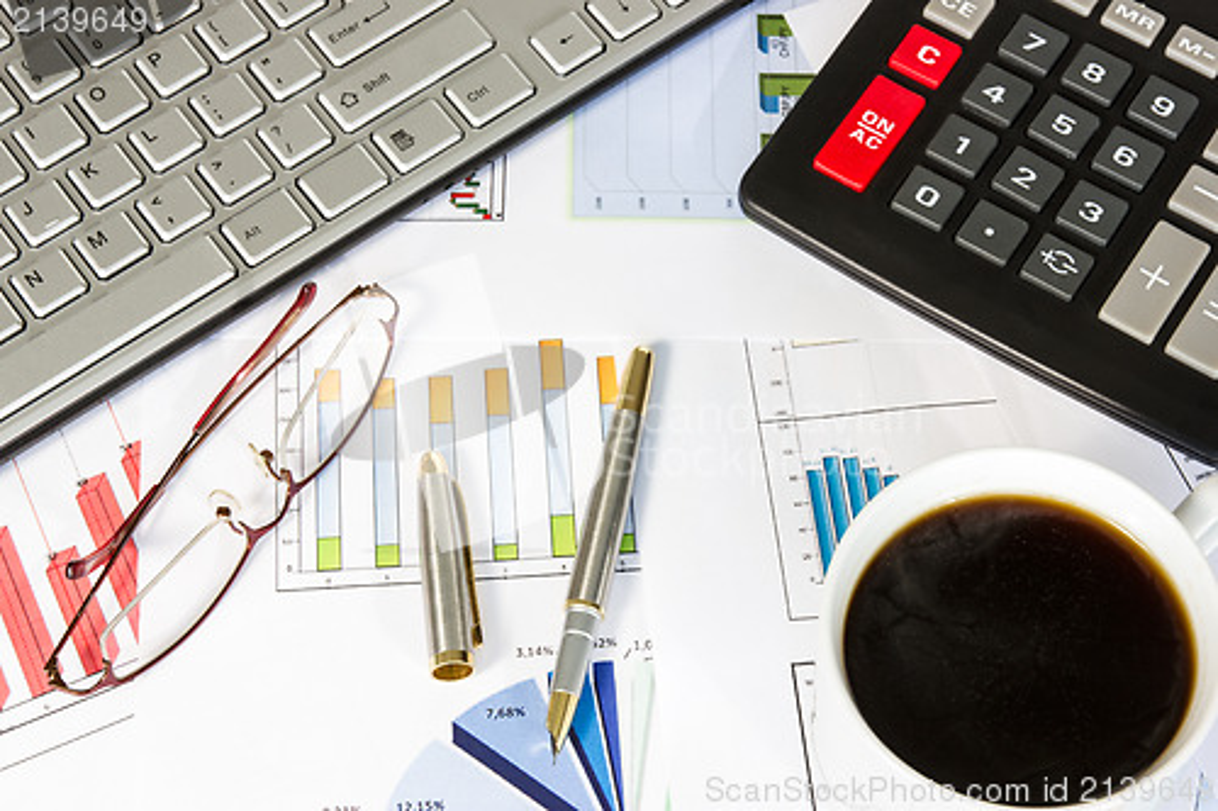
Query: depth of the keyboard key seen at 405,69
Use centimeters.
Result: Around 56.5 cm
Query: Which one is closer to the lens, the black coffee or the black calculator key seen at 1153,281, in this image?
Result: The black coffee
Query: So how far away from us is the eyeglasses in this picture, in centimeters?
Result: Around 54.6 cm
Query: camera to point 926,629 distance pls
Use centimeters.
Result: Around 45.9 cm
Query: Is point 822,495 nearer to the camera than point 1116,556, or the other way round?
Result: Point 1116,556
Query: How far is the black calculator key seen at 1153,281 from the keyboard key seen at 405,69, in centimeters?
Result: Around 20.1 cm
Query: I'd like to know the distance between the black coffee seen at 1019,651 and point 1116,556. Use centimeters.
Result: Around 3.0 cm
